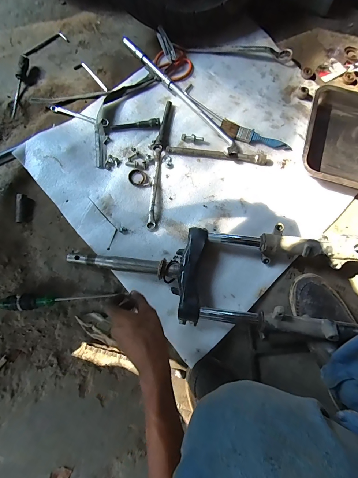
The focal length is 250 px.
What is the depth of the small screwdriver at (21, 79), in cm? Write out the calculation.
Edge pixels: (26, 55), (11, 118)
Actual size parallel to the image plane: about 17.0 cm
Size in the image = sqrt((26 - 11)^2 + (118 - 55)^2) = 65 px
Distance from the camera = focal length * actual size / size in the image = 250 * 17.0 / 65 = 65.4 cm
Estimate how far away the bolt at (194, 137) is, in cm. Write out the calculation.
Edge pixels: (181, 136), (204, 140)
Actual size parallel to the image plane: about 6.0 cm
Size in the image = sqrt((204 - 181)^2 + (140 - 136)^2) = 23 px
Distance from the camera = focal length * actual size / size in the image = 250 * 6.0 / 23 = 65.2 cm
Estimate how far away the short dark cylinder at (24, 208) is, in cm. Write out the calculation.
Edge pixels: (22, 193), (22, 223)
Actual size parallel to the image plane: about 7.1 cm
Size in the image = 223 - 193 = 30 px
Distance from the camera = focal length * actual size / size in the image = 250 * 7.1 / 30 = 59.2 cm
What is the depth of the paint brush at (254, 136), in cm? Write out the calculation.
Edge pixels: (220, 124), (291, 150)
Actual size parallel to the image plane: about 19.3 cm
Size in the image = sqrt((291 - 220)^2 + (150 - 124)^2) = 76 px
Distance from the camera = focal length * actual size / size in the image = 250 * 19.3 / 76 = 63.5 cm
